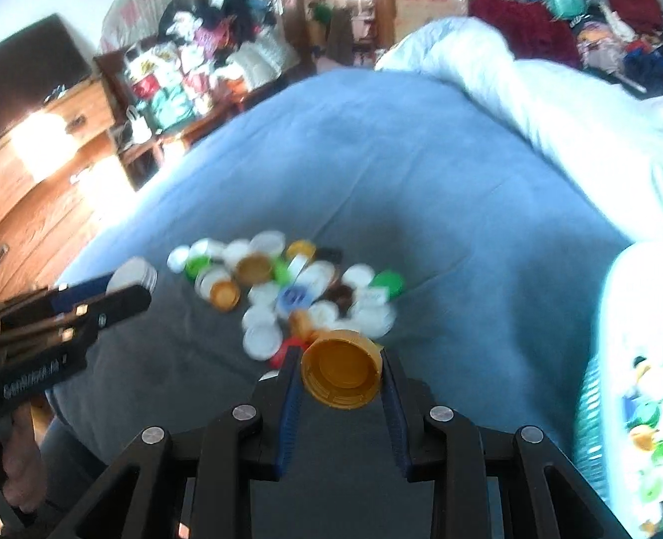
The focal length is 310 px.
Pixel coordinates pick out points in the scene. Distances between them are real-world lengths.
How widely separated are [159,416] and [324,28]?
4.437 m

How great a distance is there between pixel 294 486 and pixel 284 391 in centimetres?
15.8

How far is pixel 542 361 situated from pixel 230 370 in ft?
0.935

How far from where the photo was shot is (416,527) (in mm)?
151

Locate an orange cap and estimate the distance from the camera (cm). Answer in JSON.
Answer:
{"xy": [340, 369], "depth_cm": 11.1}

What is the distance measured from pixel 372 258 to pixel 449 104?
2.181 feet

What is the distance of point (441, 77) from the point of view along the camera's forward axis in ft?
2.895

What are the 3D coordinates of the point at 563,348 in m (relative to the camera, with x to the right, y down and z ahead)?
(0.227, 0.077, 0.230)

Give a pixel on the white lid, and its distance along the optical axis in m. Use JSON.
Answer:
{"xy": [131, 274], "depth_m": 0.170}

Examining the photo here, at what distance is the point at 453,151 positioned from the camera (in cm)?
51.4

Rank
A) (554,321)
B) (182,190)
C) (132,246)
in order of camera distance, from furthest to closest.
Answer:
(182,190), (132,246), (554,321)

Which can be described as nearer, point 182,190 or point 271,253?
point 271,253

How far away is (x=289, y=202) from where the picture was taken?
42.7 centimetres

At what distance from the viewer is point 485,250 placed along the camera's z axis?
0.330 m

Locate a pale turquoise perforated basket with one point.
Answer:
(606,379)

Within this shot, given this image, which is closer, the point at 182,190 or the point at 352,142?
the point at 182,190

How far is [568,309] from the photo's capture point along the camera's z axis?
0.854ft

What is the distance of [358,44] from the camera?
328.7 cm

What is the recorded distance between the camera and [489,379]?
0.723ft

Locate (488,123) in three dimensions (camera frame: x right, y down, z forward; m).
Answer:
(0.384, -0.362, 0.623)
